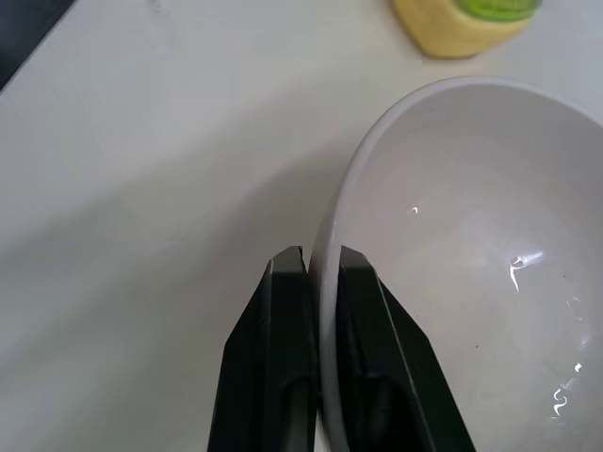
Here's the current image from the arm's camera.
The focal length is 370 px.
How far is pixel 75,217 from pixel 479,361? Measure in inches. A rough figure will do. 7 inches.
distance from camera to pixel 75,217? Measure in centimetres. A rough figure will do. 15 centimetres.
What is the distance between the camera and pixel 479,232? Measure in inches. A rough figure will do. 6 inches.
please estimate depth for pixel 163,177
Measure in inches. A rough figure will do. 6 inches.
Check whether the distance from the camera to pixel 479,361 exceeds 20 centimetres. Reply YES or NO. NO.
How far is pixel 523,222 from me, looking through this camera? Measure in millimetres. 142 millimetres.
